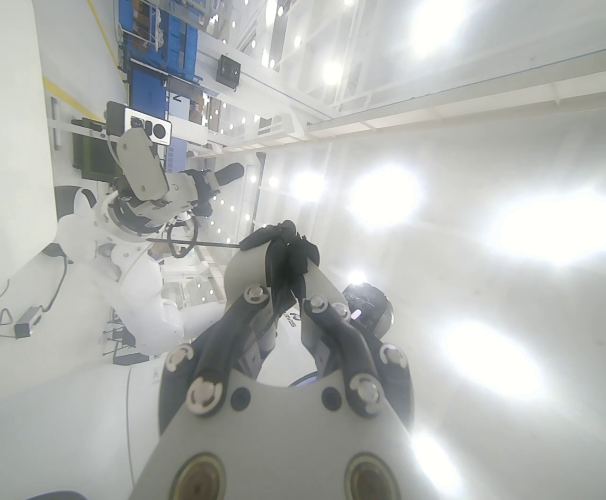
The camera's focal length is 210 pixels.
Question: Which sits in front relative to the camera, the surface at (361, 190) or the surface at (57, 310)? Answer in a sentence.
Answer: Measured from the camera, the closer of the surface at (361, 190) and the surface at (57, 310) is the surface at (57, 310).

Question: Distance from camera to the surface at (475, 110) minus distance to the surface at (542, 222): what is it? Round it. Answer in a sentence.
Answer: The distance from the camera to the surface at (475, 110) exceeds that to the surface at (542, 222) by 0.6 m.

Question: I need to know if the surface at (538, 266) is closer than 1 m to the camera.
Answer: No.

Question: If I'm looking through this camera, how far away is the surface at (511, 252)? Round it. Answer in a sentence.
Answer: The picture puts the surface at (511, 252) at a depth of 2.7 m.

